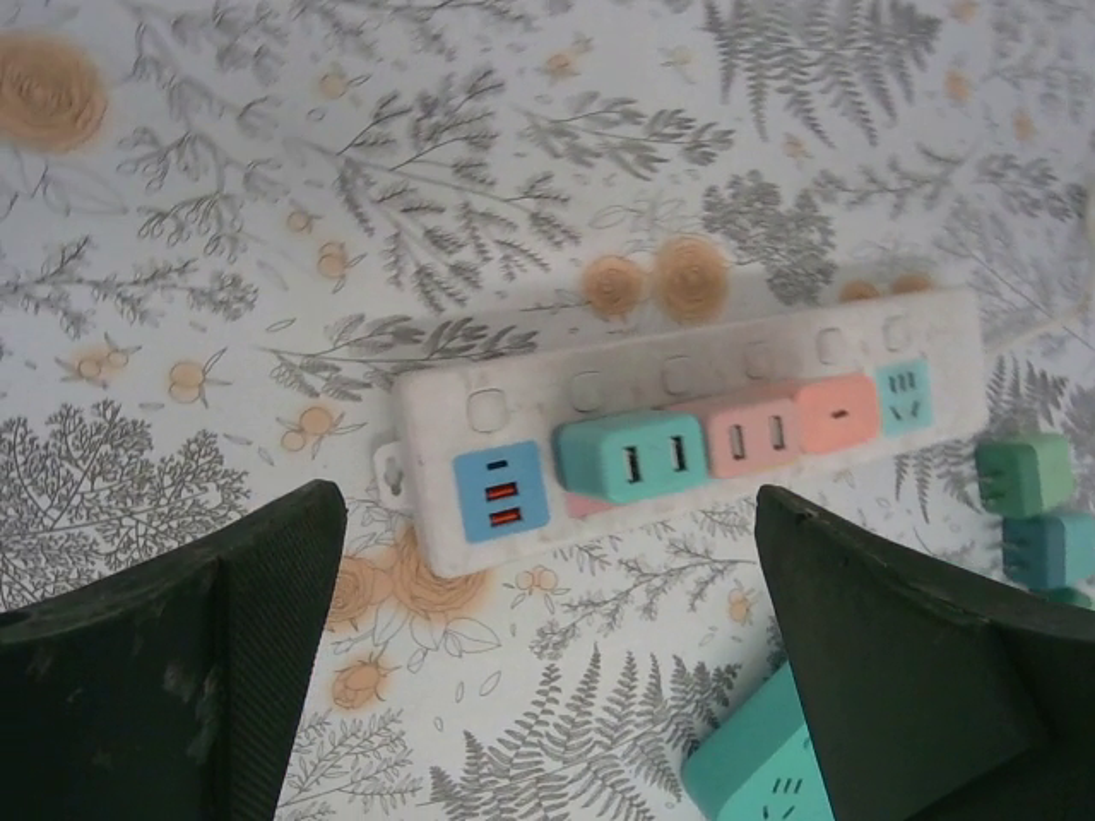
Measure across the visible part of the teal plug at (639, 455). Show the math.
Physical span ≈ 5.4 cm
Edge pixels: (558, 469), (703, 445)
Apparent span = √((703 - 558)² + (469 - 445)²) = 147 px
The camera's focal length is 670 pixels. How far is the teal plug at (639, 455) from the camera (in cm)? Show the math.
Depth = focal length · physical span / apparent span = 670 · 5.4 / 147 = 24.6 cm
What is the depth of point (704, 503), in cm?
28.9
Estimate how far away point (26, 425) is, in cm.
22.6
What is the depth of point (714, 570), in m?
0.33
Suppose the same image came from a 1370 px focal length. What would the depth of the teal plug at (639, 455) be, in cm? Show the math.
Depth = focal length · physical span / apparent span = 1370 · 5.4 / 147 = 50.3 cm
